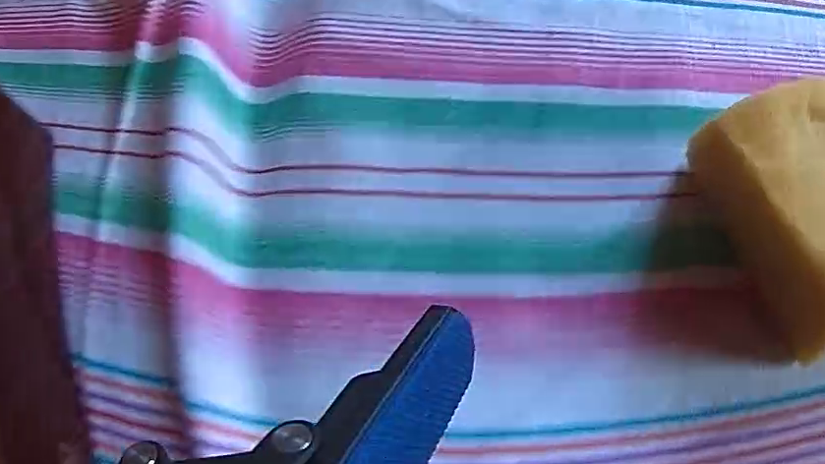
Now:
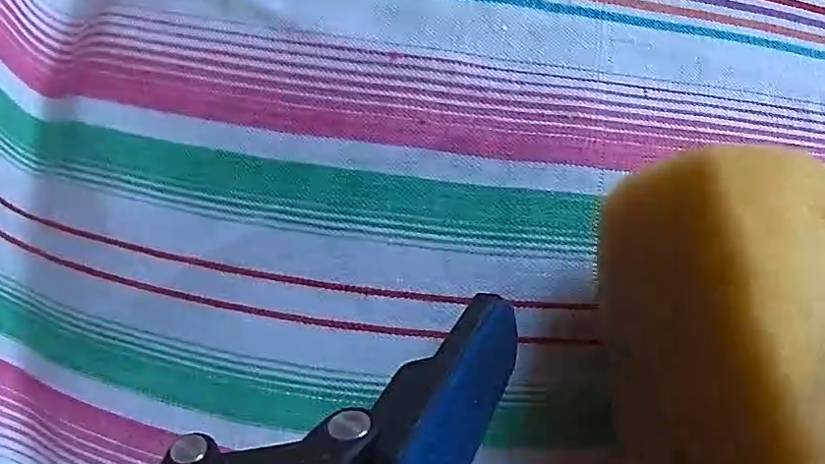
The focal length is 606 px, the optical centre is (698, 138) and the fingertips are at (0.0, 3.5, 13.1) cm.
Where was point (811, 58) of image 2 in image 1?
[813, 18]
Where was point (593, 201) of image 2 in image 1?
[694, 110]
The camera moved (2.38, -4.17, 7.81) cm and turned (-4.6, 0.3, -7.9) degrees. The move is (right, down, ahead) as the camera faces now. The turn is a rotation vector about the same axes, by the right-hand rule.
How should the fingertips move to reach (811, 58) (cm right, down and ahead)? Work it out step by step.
Same point in image 1: (813, 18)
Lens distortion: small
Without the rotation = (813, 18) rotated by (4.6, -0.3, 7.9) degrees = (831, -16)
Disparity in y = -16 − 58 = -74 px
Pixels from centre = -16 − 138 = -154 px
Depth = (focal length × move down − pixels from centre × move ahead) ÷ disparity = (606 × (-4.17) − (-154) × 7.81) ÷ (-74) = (-2527.02 − (-1202.74)) ÷ (-74) = -1324.28 ÷ (-74) = 17.9 cm
Right of the camera = (x − centre x) × depth ÷ focal length = (811 − 698) × 17.9 ÷ 606 = 3.3 cm
Down from the camera = (y − centre y) × depth ÷ focal length = (58 − 138) × 17.9 ÷ 606 = -2.4 cm
Offset = (right, down, depth) − fingertips = (3.3, -2.4, 17.9) − (0.0, 3.5, 13.1) = (3.3, -5.9, 4.8) cm
Between the fingers? no
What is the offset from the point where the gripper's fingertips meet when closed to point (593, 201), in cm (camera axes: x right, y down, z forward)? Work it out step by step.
Same point in image 1: (694, 110)
Lens distortion: small
Without the rotation = (694, 110) rotated by (4.6, -0.3, 7.9) degrees = (698, 61)
Disparity in y = 61 − 201 = -140 px
Pixels from centre = 61 − 138 = -77 px
Depth = (focal length × move down − pixels from centre × move ahead) ÷ disparity = (606 × (-4.17) − (-77) × 7.81) ÷ (-140) = (-2527.02 − (-601.37)) ÷ (-140) = -1925.65 ÷ (-140) = 13.8 cm
Right of the camera = (x − centre x) × depth ÷ focal length = (593 − 698) × 13.8 ÷ 606 = -2.4 cm
Down from the camera = (y − centre y) × depth ÷ focal length = (201 − 138) × 13.8 ÷ 606 = 1.4 cm
Offset = (right, down, depth) − fingertips = (-2.4, 1.4, 13.8) − (0.0, 3.5, 13.1) = (-2.4, -2.1, 0.7) cm
Between the fingers? maybe
